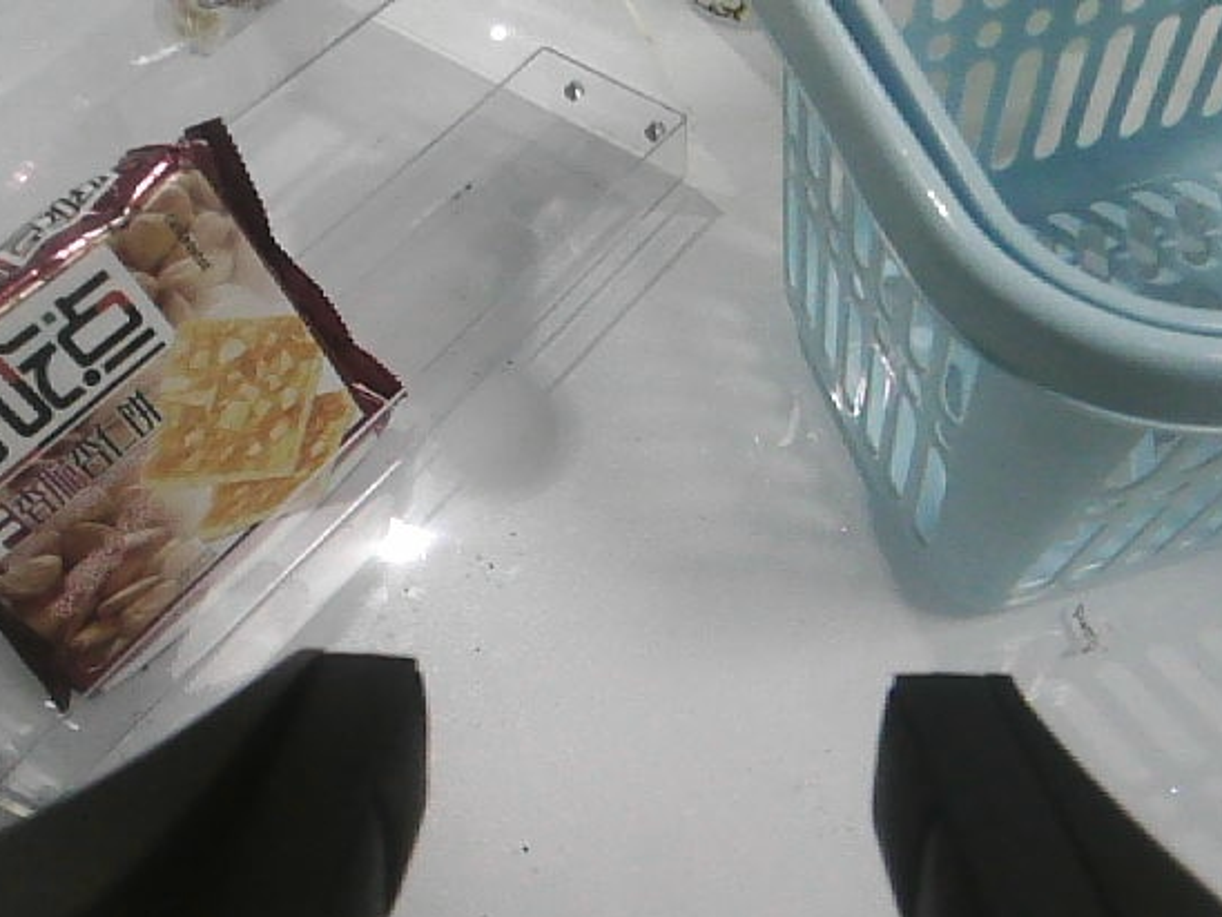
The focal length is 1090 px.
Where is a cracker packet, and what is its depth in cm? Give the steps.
Position in the image: (163, 391)
Opposite edges: (0, 247), (228, 555)
Apparent size = sqrt((228 - 0)^2 + (555 - 247)^2) = 383 px
Real size ≈ 11.3 cm
Distance = focal length * real size / apparent size = 1090 * 11.3 / 383 = 32.2 cm
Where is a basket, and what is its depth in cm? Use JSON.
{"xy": [1087, 322], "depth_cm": 20.3}
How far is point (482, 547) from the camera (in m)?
0.391
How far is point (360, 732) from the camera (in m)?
0.099
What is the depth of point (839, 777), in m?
0.346
